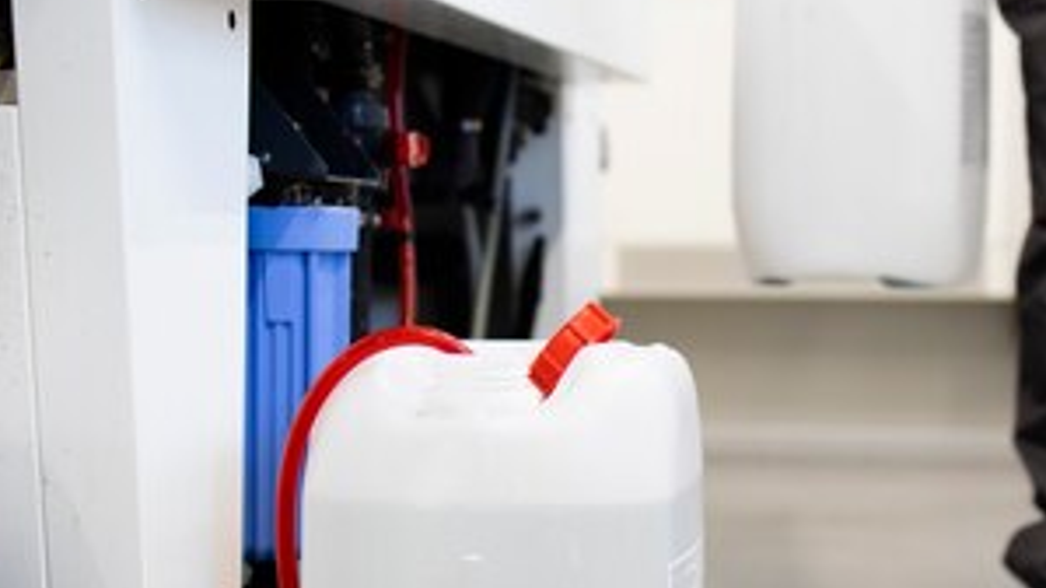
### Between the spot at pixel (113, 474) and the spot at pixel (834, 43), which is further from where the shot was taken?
The spot at pixel (834, 43).

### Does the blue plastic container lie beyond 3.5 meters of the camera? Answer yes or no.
No.

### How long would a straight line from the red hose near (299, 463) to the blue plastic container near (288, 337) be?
0.15 meters.

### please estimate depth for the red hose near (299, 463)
1.70 meters.

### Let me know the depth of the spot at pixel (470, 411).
1.59 meters.

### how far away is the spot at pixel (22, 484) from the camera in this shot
1.59 meters.

